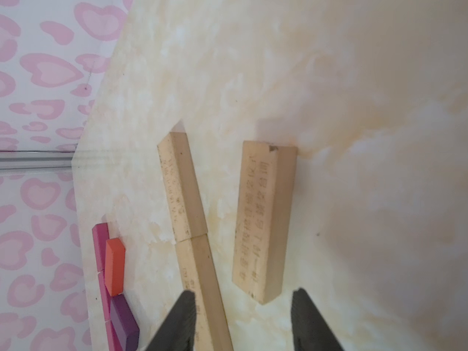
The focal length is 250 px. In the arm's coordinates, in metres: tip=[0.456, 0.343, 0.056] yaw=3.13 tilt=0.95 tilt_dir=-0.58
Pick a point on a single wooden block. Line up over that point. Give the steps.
Single wooden block: at (265, 220)
Spot straight below the gripper: (304, 273)
Error right in the image ≈ -0.012 m
Error up in the image ≈ 0.024 m
Image right, in the arm's axes = (cos(yaw), sin(yaw)) = (cos(3.13), sin(3.13)) = (-1.000, 0.012)
Image up, in the arm's axes = (-sin(yaw), cos(yaw)) = (-0.012, -1.000)
Move = error right × image right + error up × image up = -0.012 × (-1.000, 0.012) + 0.024 × (-0.012, -1.000) = (0.012, -0.024) m
Target = tip + move = (0.456, 0.343) + (0.012, -0.024) = (0.468, 0.319) m
Length of the move = √(0.012² + (-0.024)²) = 0.027 m
Lined up already (within 0.02 m)? 0.027 ≥ 0.02, so no
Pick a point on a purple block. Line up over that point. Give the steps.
Purple block: at (124, 327)
Spot straight below the gripper: (304, 273)
Error right in the image ≈ -0.229 m
Error up in the image ≈ -0.129 m
Image right, in the arm's axes = (cos(yaw), sin(yaw)) = (cos(3.13), sin(3.13)) = (-1.000, 0.012)
Image up, in the arm's axes = (-sin(yaw), cos(yaw)) = (-0.012, -1.000)
Move = error right × image right + error up × image up = -0.229 × (-1.000, 0.012) + (-0.129) × (-0.012, -1.000) = (0.231, 0.126) m
Target = tip + move = (0.456, 0.343) + (0.231, 0.126) = (0.687, 0.469) m
Length of the move = √(0.231² + 0.126²) = 0.263 m
Lined up already (within 0.02 m)? 0.263 ≥ 0.02, so no
